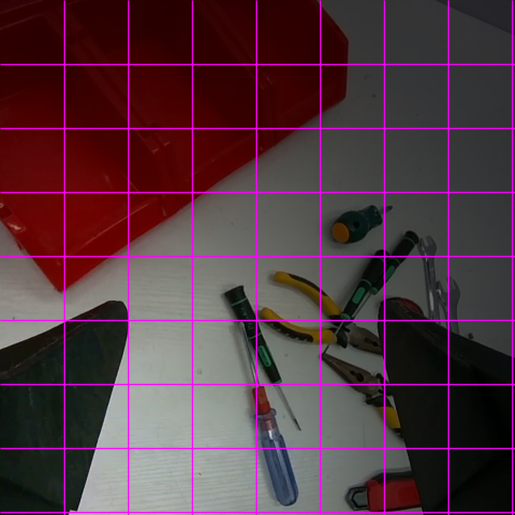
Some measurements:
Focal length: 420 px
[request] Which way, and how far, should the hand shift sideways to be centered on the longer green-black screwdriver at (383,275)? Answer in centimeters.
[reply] Right by 13.0 cm
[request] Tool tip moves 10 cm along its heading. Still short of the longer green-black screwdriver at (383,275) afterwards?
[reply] Yes
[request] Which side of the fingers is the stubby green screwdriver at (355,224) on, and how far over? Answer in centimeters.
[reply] Right by 9.7 cm
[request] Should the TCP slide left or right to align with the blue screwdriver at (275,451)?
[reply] Right
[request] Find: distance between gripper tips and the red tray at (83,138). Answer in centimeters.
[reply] 29.9 cm
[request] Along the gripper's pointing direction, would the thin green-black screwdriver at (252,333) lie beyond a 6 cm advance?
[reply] Yes
